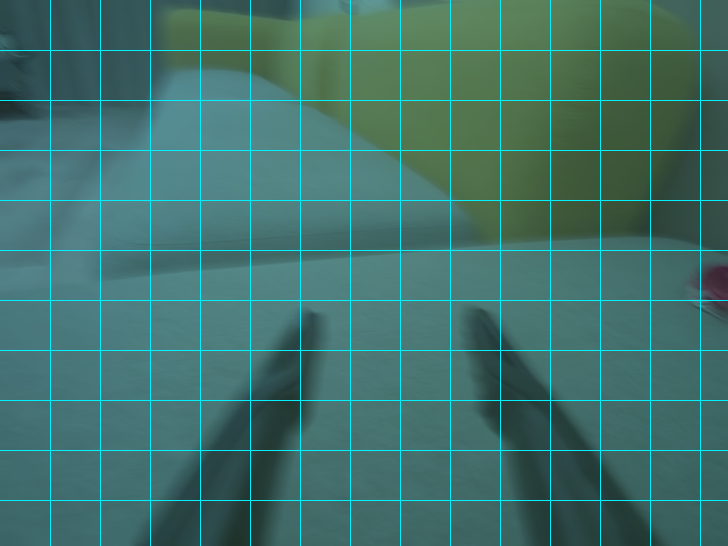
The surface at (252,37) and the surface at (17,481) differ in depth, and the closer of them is the surface at (17,481).
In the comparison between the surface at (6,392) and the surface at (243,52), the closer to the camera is the surface at (6,392).
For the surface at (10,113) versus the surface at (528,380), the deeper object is the surface at (10,113).
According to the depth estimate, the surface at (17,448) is 168 mm from the camera.
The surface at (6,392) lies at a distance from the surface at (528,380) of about 256 mm.
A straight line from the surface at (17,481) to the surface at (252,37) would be 2722 mm long.
